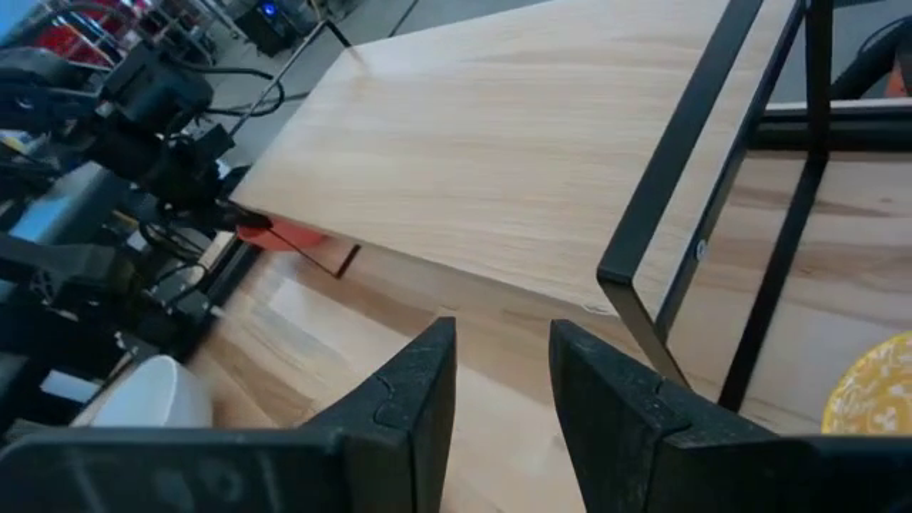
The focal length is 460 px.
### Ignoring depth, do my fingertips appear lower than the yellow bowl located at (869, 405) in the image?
no

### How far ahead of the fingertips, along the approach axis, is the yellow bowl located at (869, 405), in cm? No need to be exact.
roughly 6cm

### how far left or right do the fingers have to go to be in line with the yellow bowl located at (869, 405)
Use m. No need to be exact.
right: 0.16m

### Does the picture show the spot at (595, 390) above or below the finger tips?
below

